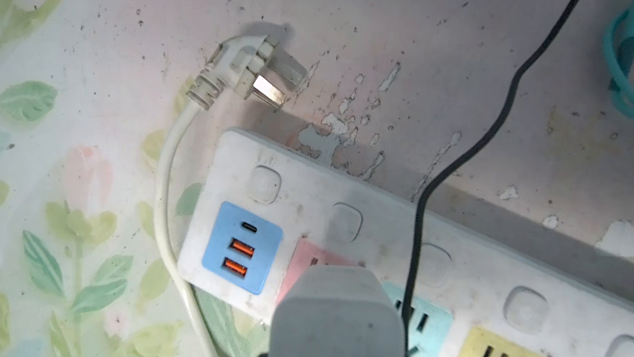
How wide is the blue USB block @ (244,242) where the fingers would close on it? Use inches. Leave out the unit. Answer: 1.3
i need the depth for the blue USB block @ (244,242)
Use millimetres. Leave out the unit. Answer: 161
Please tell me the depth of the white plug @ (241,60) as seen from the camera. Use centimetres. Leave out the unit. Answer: 15.8
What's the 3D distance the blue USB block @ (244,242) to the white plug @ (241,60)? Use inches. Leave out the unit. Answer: 3.3
